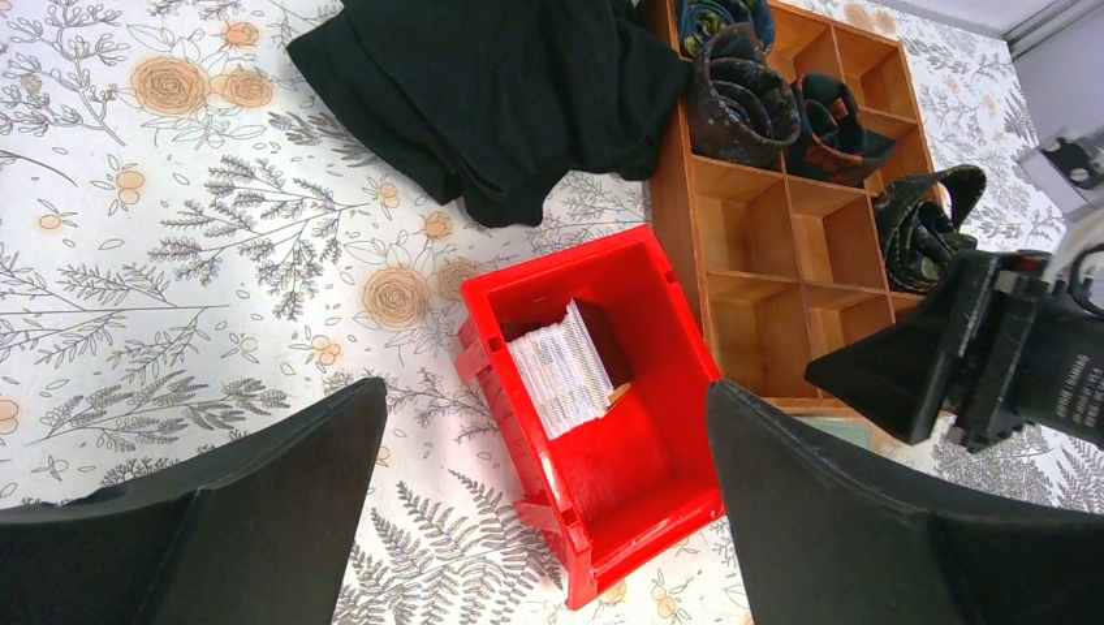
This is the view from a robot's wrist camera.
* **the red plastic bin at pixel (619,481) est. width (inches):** 5.0
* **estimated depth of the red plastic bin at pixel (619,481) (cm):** 35.9
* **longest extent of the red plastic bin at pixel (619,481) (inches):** 7.0
